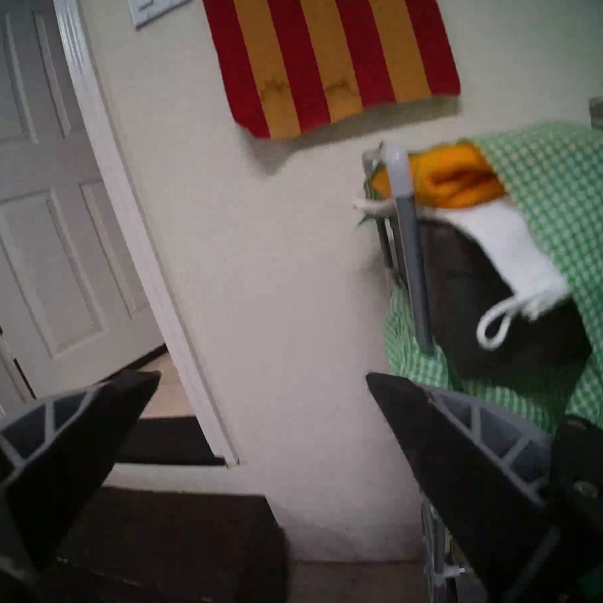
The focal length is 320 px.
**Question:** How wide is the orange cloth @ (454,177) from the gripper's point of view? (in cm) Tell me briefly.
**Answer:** Best guess: 4.7 cm.

